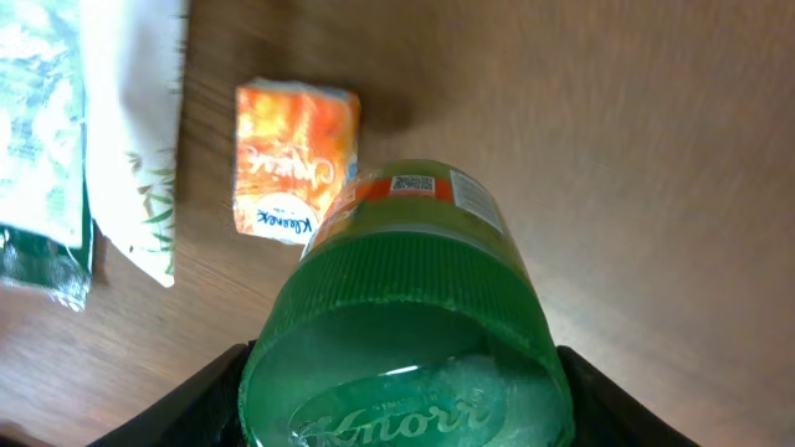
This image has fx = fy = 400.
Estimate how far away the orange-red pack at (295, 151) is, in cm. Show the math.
Physical size ≈ 7.8 cm
Endpoints: (291, 242), (299, 84)
Size in the image = sqrt((299 - 291)^2 + (242 - 84)^2) = 158 px
Distance from the camera = focal length * physical size / size in the image = 400 * 7.8 / 158 = 19.7 cm
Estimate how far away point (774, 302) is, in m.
0.219
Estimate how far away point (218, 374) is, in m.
0.071
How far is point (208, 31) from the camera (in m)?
0.198
